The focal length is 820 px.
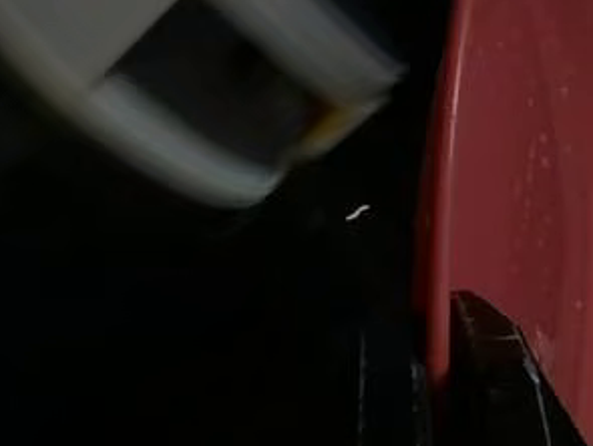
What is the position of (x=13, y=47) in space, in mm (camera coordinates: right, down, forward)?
(-122, -76, 366)

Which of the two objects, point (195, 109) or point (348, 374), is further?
point (195, 109)

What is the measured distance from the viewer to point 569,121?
214 mm

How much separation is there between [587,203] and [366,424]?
170mm

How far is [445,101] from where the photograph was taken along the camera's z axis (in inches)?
3.79

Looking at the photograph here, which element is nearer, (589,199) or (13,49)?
(589,199)

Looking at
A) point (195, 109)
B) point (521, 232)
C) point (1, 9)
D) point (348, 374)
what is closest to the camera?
point (348, 374)

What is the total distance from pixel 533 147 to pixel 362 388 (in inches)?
5.05

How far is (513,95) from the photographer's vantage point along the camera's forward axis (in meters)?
0.18

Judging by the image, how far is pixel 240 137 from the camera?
0.49 metres

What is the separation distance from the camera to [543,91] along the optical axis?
19.8 cm

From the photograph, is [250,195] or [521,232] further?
[250,195]

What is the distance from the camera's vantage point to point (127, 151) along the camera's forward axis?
16.20 inches

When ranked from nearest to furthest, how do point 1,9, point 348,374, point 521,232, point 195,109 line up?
1. point 348,374
2. point 521,232
3. point 1,9
4. point 195,109

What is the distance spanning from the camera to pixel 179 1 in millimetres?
361

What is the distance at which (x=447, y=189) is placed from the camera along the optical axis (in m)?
0.09

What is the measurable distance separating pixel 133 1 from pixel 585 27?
210mm

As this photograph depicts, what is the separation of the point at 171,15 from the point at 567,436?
32.5 cm

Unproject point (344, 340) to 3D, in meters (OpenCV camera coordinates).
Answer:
(0.005, 0.012, 0.087)

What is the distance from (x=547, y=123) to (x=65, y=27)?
0.769ft

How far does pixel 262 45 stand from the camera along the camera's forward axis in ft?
1.27

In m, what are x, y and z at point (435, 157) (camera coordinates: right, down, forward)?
(0.016, -0.008, 0.095)

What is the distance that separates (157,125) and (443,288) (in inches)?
13.83
